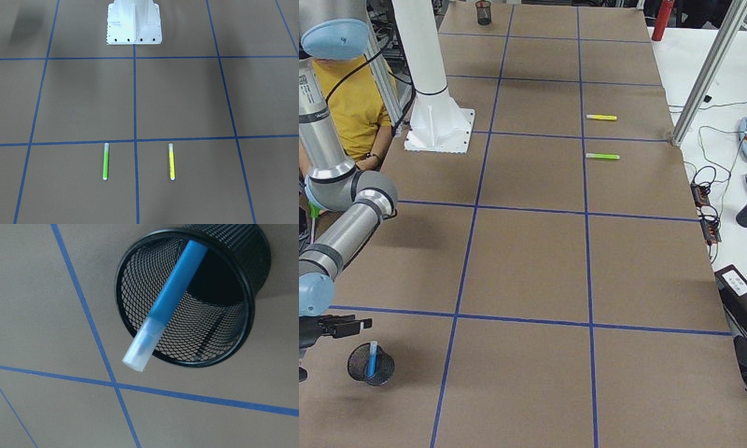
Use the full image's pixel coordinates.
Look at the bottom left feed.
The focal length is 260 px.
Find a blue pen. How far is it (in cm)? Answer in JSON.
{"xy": [167, 305], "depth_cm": 18.1}
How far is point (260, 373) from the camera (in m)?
0.270
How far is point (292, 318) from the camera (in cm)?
22.7
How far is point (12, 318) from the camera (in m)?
0.451
